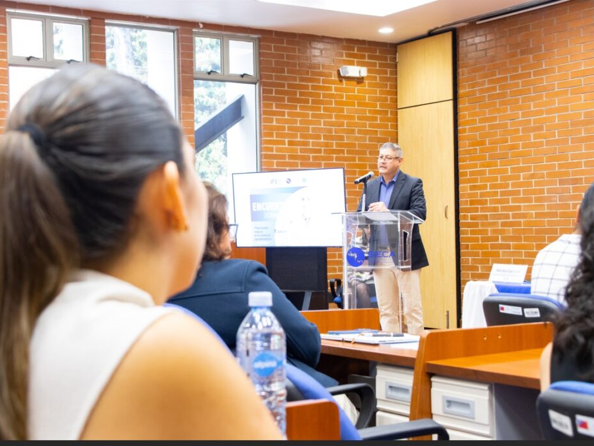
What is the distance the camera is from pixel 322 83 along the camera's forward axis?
8497 mm

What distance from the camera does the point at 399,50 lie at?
29.2ft

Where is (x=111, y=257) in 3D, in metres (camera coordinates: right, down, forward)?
(-0.17, 0.03, 0.68)

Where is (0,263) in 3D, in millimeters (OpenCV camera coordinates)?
(-248, 34, 638)

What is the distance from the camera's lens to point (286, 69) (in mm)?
8265

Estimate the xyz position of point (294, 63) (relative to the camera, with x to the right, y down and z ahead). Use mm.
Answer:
(-28, -1726, 8321)

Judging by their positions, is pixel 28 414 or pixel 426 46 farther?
pixel 426 46

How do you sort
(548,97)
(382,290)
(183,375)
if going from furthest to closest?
1. (548,97)
2. (382,290)
3. (183,375)

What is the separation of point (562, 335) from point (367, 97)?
24.0ft

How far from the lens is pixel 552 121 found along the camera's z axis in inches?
284

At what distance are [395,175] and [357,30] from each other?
2284 mm

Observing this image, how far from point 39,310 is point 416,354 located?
88.8 inches

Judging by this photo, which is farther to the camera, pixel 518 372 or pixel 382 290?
pixel 382 290

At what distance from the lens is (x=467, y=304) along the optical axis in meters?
6.02

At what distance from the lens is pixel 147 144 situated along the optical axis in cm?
69

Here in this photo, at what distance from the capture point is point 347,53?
28.4ft

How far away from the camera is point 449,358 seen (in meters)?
2.61

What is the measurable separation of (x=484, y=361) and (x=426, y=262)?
407 cm

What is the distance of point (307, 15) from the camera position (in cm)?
769

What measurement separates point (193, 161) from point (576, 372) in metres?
1.12

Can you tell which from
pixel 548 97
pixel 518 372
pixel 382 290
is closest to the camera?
pixel 518 372

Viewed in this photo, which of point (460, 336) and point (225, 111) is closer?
point (460, 336)

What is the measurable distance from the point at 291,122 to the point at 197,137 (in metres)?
1.07
